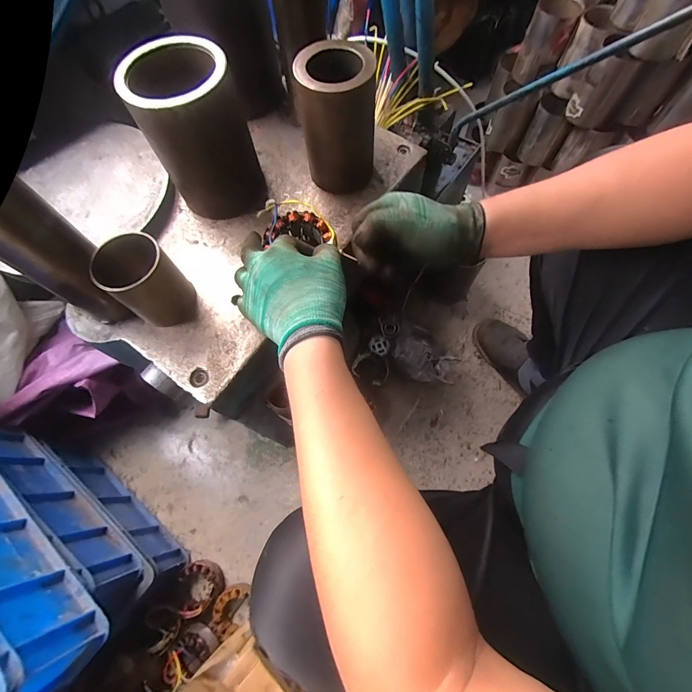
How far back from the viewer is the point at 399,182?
47.7 centimetres

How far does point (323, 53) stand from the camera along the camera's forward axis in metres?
0.374

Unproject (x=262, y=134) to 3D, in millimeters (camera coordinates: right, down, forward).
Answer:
(-126, -320, 520)

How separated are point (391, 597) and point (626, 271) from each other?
47.9 cm

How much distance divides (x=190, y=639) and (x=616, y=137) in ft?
4.337

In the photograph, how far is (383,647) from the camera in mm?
195

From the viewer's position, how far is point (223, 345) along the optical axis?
0.397 metres

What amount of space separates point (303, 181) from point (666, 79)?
747mm

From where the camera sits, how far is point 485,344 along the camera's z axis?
80.7 cm

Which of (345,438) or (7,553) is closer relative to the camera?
(345,438)

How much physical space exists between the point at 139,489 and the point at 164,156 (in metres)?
0.693

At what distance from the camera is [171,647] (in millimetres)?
610

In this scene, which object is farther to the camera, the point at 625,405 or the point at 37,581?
the point at 37,581

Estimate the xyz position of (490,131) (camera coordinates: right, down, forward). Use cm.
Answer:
(37.9, -56.6, 90.5)

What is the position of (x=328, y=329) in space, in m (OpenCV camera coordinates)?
(-0.015, -0.014, 0.291)

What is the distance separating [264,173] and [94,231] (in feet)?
0.765

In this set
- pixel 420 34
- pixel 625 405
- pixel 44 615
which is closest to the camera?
pixel 625 405

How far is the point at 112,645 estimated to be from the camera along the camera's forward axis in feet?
1.787

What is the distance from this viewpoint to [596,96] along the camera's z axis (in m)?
0.701

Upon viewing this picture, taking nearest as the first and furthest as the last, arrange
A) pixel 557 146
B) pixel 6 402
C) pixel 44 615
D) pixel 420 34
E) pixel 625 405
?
pixel 625 405 → pixel 44 615 → pixel 420 34 → pixel 6 402 → pixel 557 146

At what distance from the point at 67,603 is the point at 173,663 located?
0.976 ft

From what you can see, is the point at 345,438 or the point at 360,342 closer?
the point at 345,438

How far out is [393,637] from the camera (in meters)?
0.195
